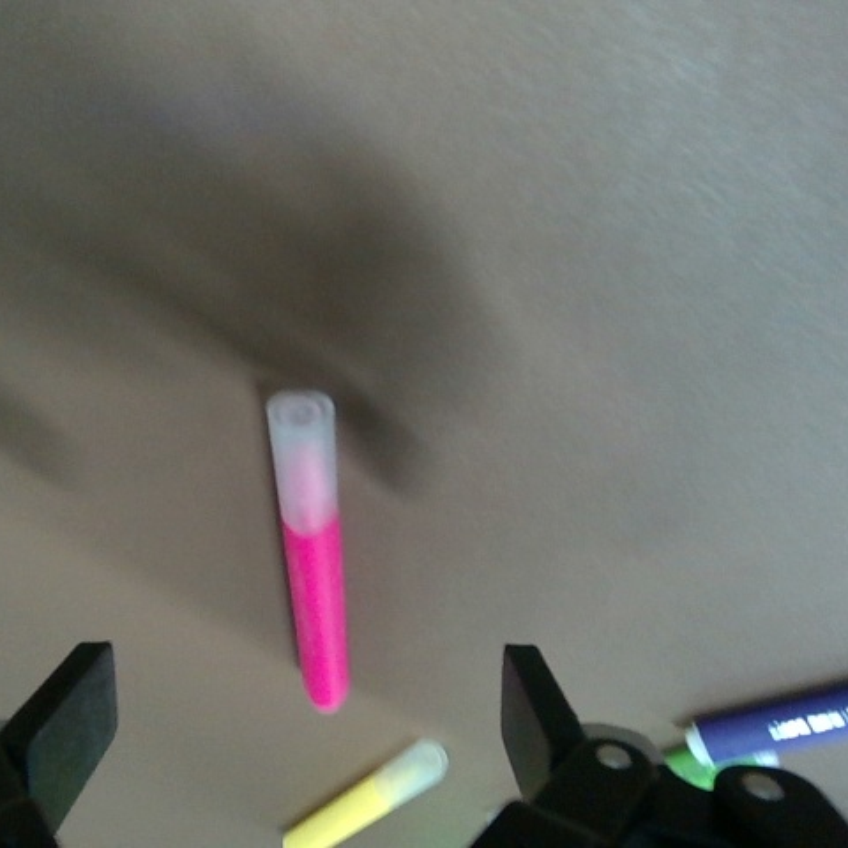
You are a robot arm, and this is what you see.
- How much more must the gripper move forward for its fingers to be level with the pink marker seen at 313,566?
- Roughly 0.030 m
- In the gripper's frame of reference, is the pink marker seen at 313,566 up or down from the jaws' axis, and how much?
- Up 0.022 m
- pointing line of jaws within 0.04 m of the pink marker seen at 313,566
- Yes
